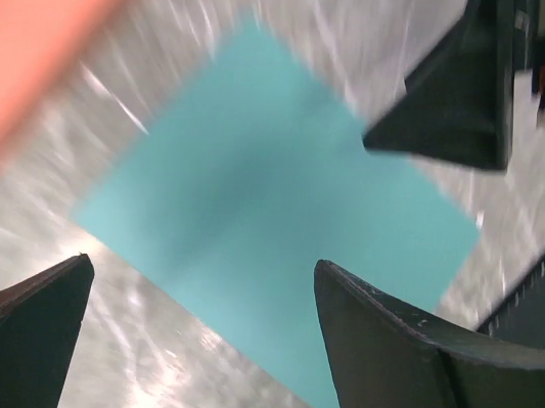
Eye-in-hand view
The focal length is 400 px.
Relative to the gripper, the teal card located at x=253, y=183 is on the right.
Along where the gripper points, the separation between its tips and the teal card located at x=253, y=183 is 17.6 centimeters.
